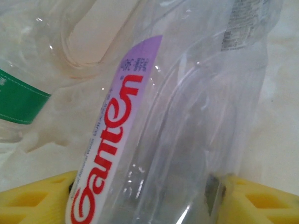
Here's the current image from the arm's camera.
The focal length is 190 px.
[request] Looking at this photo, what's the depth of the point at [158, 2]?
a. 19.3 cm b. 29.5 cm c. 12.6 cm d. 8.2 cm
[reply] c. 12.6 cm
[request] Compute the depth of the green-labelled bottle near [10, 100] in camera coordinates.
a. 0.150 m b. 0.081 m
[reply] b. 0.081 m
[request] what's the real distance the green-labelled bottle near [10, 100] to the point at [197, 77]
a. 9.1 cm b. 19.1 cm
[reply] a. 9.1 cm
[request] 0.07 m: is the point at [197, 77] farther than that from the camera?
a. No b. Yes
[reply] b. Yes
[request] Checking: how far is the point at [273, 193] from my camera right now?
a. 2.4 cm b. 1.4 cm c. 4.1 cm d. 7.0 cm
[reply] d. 7.0 cm
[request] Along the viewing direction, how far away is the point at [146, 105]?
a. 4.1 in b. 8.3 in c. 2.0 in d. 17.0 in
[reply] a. 4.1 in
